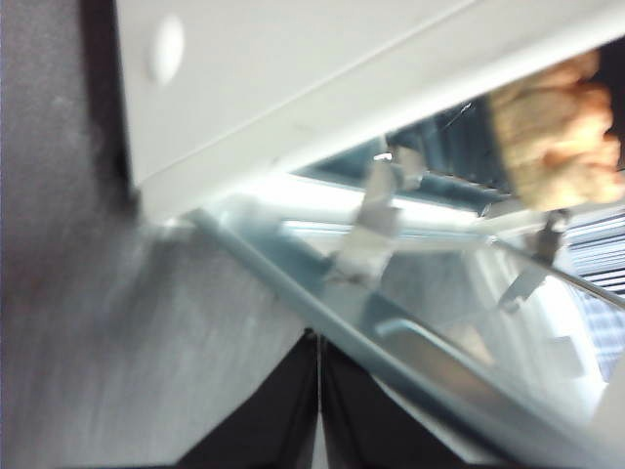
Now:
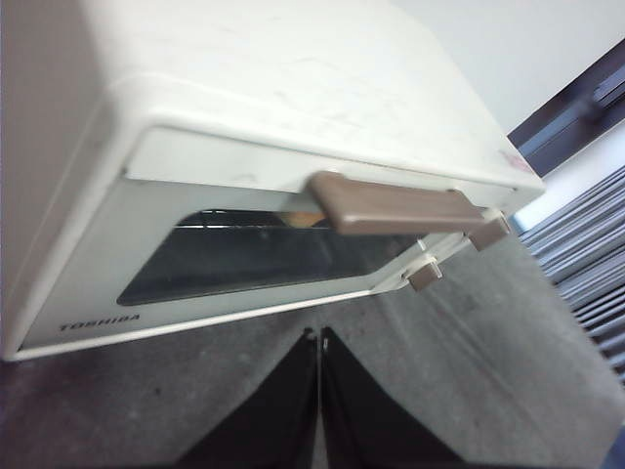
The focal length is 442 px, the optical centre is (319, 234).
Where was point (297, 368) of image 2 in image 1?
on the gripper
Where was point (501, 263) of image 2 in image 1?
hidden
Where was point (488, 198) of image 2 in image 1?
out of view
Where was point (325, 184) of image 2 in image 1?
out of view
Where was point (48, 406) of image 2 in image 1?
[151, 305]
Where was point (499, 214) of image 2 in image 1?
out of view
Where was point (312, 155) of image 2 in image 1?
out of view
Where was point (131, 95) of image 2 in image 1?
out of view
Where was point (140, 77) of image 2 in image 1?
out of view
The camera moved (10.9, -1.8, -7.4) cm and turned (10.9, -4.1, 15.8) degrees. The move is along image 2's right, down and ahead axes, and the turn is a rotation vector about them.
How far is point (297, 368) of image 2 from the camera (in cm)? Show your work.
Match in image 1: it moves with the camera, so can't triangulate
Depth ~ 9.4 cm
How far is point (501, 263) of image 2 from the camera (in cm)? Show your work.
Match in image 1: hidden, so can't triangulate
Depth ~ 79.4 cm
